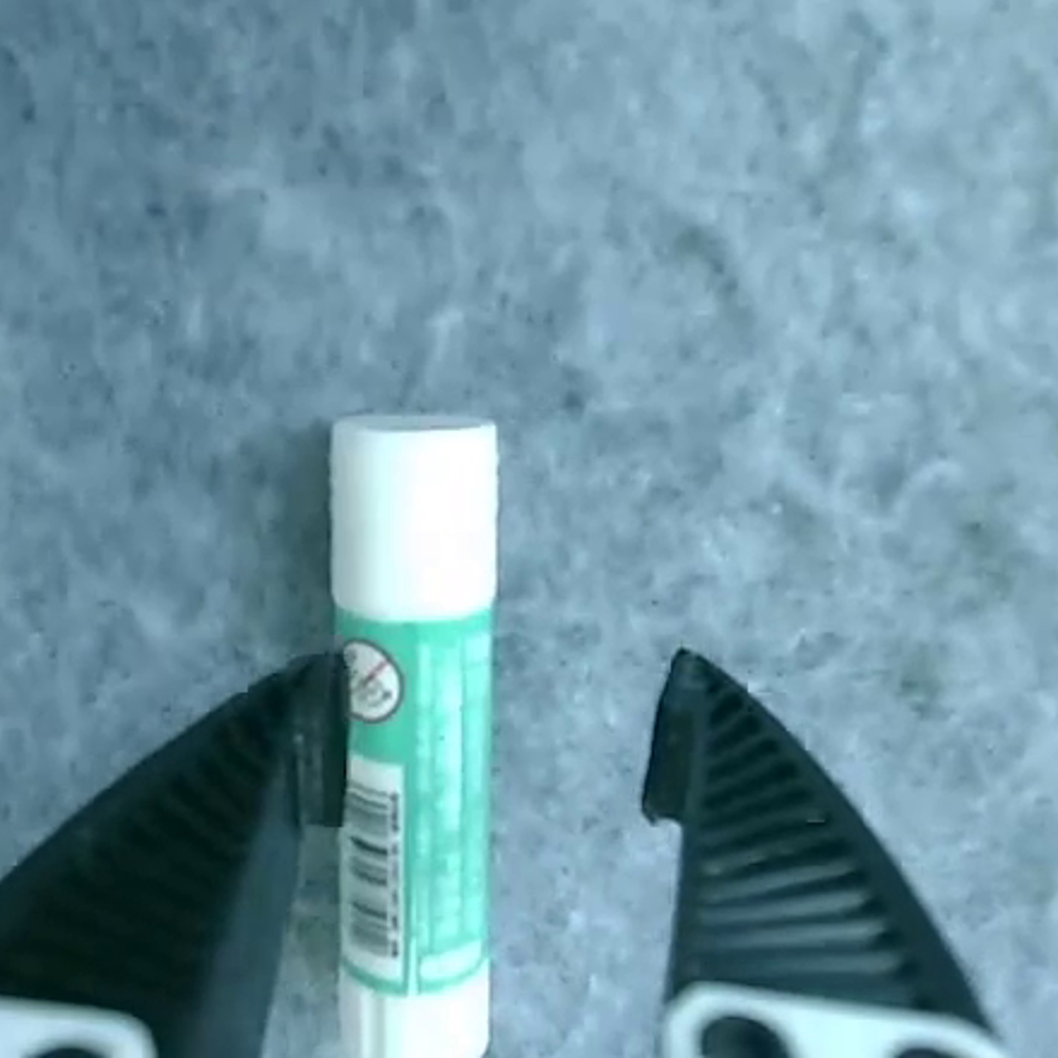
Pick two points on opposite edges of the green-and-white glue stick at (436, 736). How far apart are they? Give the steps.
True size ≈ 1.7 cm
Edge pixels: (347, 736), (491, 736)
Size in the image = 491 − 347 = 144 px
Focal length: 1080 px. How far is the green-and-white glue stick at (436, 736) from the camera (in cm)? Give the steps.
Depth = focal length × true size ÷ size in the image = 1080 × 1.7 ÷ 144 = 12.8 cm
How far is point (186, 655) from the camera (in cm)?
14.1
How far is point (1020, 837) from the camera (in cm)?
15.1
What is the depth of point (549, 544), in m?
0.141
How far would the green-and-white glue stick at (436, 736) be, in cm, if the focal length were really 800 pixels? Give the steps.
Depth = focal length × true size ÷ size in the image = 800 × 1.7 ÷ 144 = 9.4 cm
